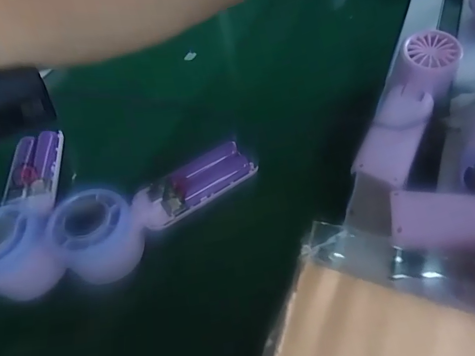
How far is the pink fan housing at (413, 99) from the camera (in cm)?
30.3
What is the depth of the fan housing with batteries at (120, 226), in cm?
27.6
